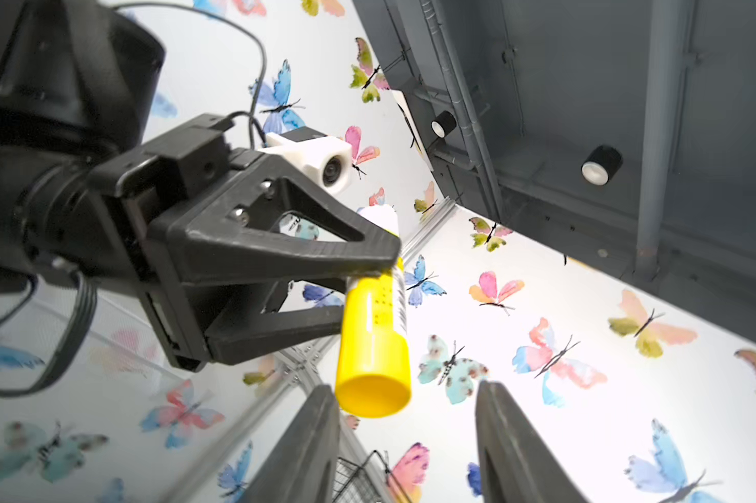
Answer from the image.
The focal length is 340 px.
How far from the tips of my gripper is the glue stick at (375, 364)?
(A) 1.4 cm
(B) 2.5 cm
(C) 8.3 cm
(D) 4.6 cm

A

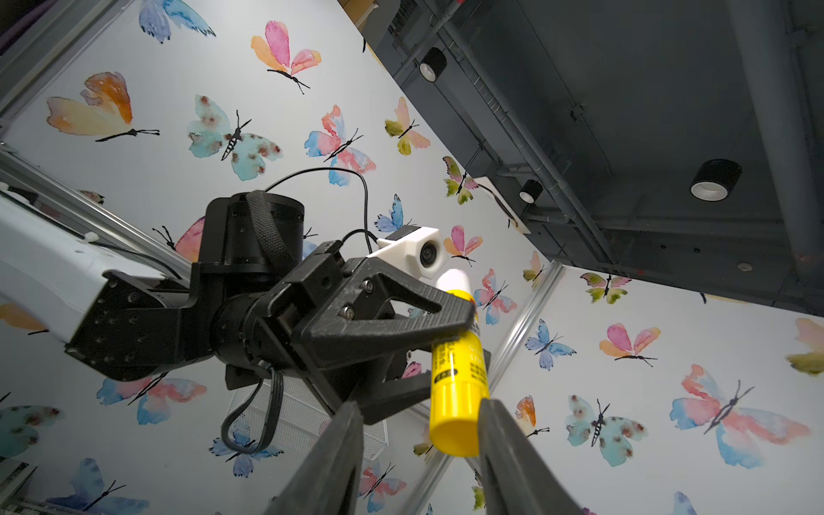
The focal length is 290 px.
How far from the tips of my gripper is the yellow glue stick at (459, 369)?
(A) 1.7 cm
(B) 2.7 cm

B

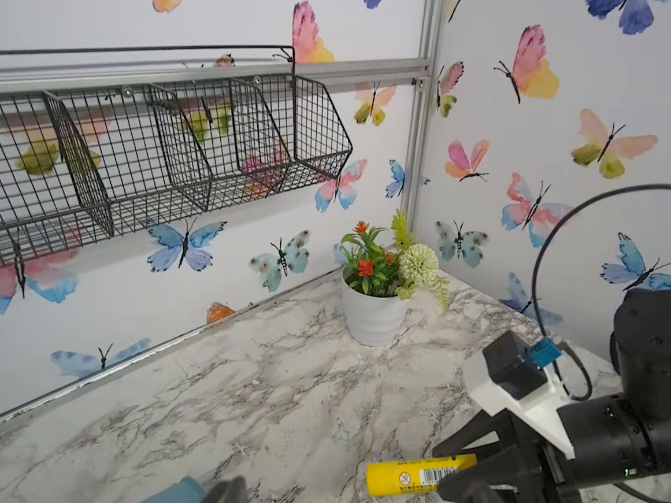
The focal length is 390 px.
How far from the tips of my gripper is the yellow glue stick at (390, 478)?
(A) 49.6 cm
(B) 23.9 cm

B

